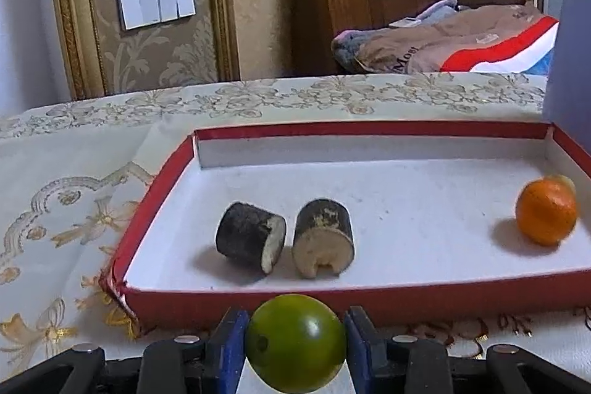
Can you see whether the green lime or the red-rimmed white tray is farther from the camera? the red-rimmed white tray
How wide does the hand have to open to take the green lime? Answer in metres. 0.033 metres
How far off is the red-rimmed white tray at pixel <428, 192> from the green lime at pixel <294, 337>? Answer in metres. 0.235 metres
